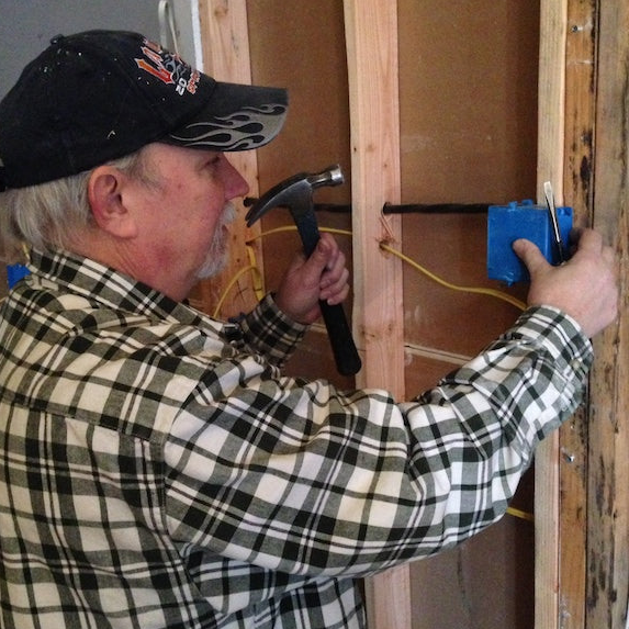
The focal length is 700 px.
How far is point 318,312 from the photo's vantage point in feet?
4.23

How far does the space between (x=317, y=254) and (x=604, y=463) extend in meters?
0.54

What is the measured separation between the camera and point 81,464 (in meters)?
0.71

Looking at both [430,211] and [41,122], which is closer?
[41,122]

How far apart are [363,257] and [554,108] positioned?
0.41 m

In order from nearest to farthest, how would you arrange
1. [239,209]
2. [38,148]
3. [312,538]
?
[312,538], [38,148], [239,209]

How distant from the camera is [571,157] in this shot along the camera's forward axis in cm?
89

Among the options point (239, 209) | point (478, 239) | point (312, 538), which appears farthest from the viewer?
point (239, 209)

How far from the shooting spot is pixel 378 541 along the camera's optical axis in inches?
27.6

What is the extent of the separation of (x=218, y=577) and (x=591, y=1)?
793 mm

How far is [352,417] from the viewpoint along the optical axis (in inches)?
29.3

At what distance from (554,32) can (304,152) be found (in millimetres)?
600

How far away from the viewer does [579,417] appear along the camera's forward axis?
0.94 m

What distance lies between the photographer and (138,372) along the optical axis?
707 mm

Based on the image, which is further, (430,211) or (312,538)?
(430,211)

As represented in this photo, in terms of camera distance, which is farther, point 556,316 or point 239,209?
point 239,209

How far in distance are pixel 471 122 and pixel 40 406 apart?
2.36 feet

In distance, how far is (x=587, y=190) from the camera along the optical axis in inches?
34.9

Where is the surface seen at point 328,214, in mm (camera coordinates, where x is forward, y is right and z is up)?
(1335, 27, 191)

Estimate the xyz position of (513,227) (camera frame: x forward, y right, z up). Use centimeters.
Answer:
(89, 25, 11)

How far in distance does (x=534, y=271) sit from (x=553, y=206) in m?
0.08

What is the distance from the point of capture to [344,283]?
1.20 m

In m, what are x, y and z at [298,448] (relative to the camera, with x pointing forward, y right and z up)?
(0.72, -0.02, -0.14)
